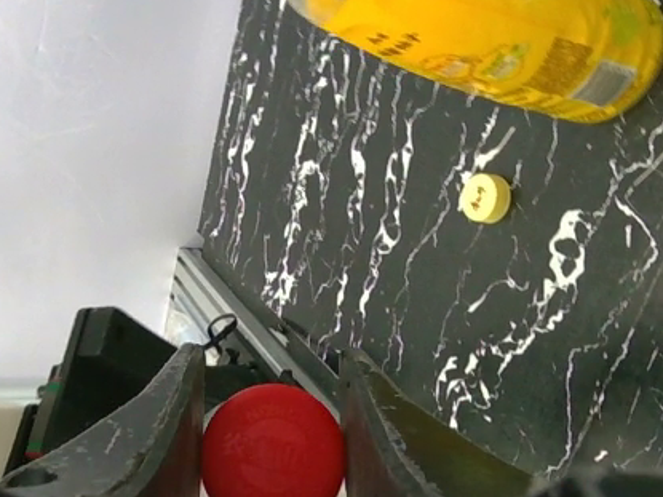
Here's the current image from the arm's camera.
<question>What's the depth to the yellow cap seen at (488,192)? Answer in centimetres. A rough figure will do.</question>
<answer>about 38 cm</answer>
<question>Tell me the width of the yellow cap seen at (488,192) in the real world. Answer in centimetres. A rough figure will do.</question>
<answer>about 3 cm</answer>
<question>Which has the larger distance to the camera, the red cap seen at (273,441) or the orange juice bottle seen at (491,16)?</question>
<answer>the orange juice bottle</answer>
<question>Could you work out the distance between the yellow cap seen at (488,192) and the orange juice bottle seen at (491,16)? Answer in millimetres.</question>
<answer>about 149 mm</answer>
